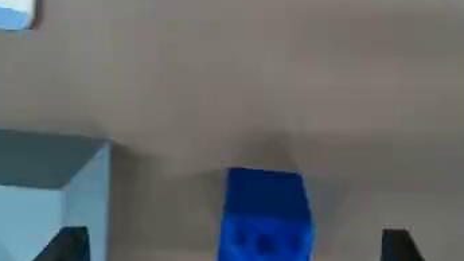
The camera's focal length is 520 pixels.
lateral move to align with the block near (x=268, y=229):
right by 8mm
the block near (x=268, y=229) depth from viewpoint:
248mm
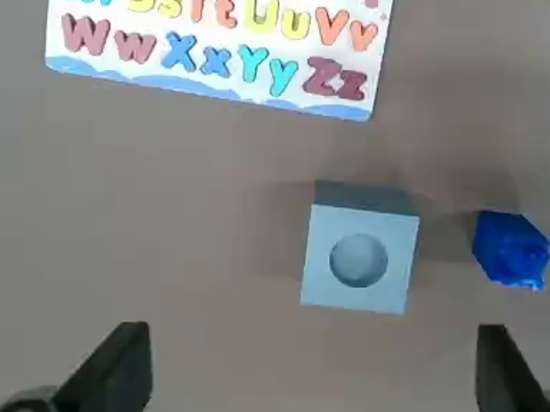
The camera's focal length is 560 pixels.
lateral move to align with the block near (x=364, y=229):
right by 18mm
the block near (x=364, y=229) depth from viewpoint:
464mm
